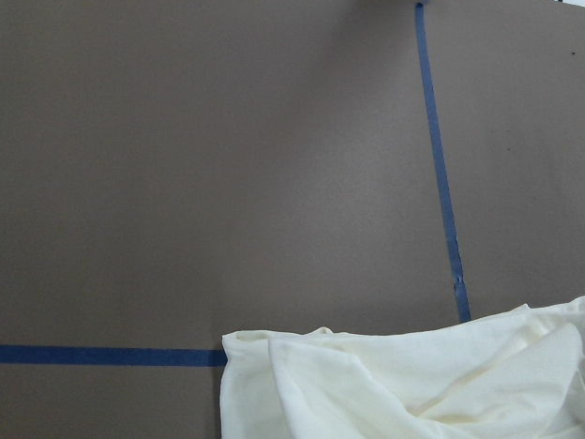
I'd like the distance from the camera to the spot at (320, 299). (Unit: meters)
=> 0.301 m
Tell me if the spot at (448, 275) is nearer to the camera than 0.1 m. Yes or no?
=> no
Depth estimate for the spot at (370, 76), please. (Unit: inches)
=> 15.4 in
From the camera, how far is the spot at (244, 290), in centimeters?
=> 29.1 cm
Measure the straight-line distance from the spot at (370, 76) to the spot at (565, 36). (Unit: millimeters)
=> 262 mm
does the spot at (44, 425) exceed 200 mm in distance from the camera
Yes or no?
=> yes
